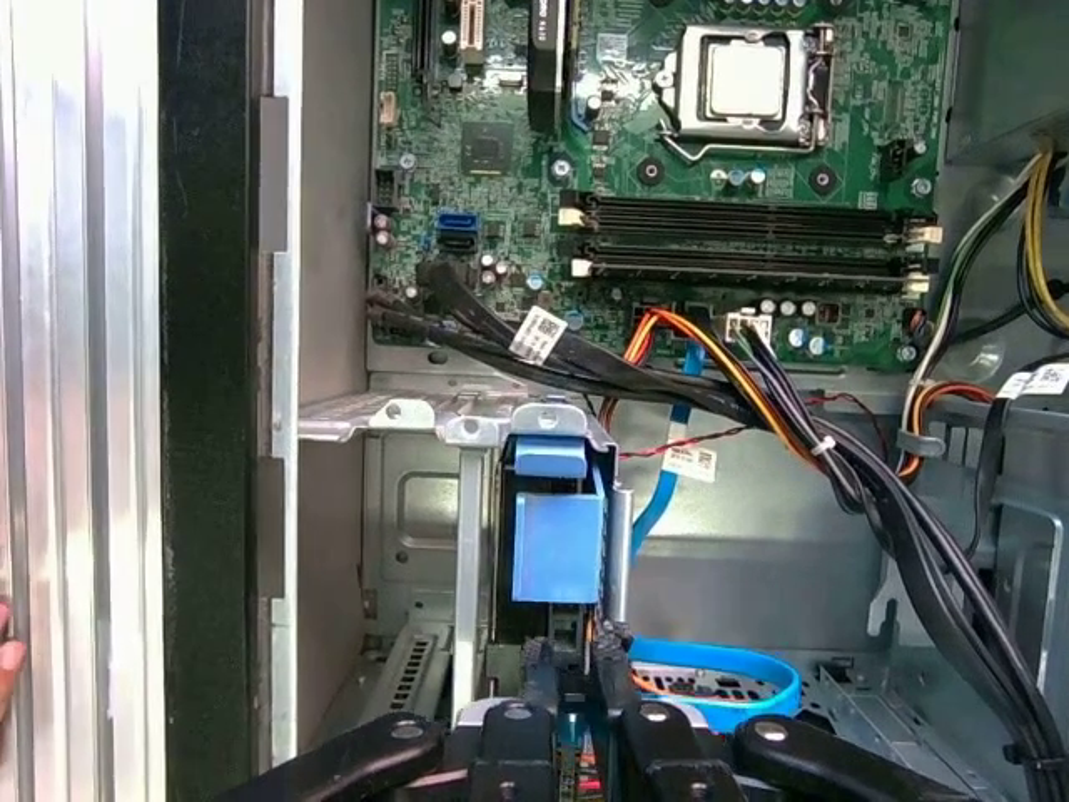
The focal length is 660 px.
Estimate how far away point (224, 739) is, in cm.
14.5
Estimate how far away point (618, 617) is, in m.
0.169
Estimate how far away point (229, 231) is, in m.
0.134
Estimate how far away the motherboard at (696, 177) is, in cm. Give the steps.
Physical size ≈ 24.2 cm
Opposite edges: (374, 167), (934, 186)
Size in pixels = √((934 - 374)² + (186 - 167)²) = 560 px
Distance = focal length · physical size / size in pixels = 660 · 24.2 / 560 = 28.5 cm
